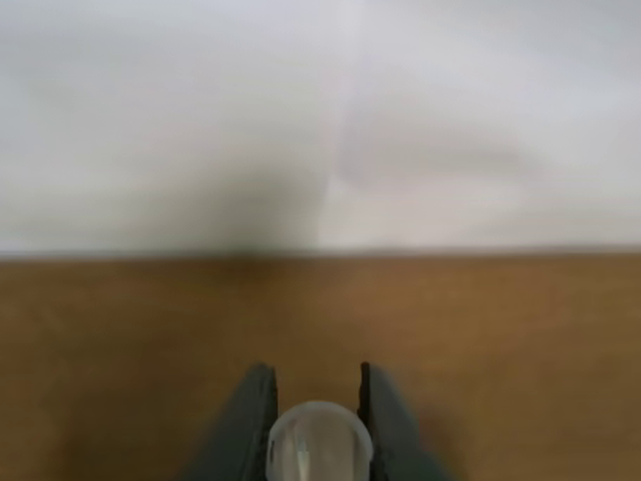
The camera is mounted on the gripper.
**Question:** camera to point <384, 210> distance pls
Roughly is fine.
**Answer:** approximately 0.29m

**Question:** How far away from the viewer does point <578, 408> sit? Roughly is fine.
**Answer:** approximately 0.27m

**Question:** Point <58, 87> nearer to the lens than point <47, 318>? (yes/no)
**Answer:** yes

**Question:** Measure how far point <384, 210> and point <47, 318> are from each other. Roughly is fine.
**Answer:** approximately 0.20m

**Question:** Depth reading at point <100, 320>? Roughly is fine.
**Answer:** approximately 0.28m

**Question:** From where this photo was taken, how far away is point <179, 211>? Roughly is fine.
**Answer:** approximately 0.28m

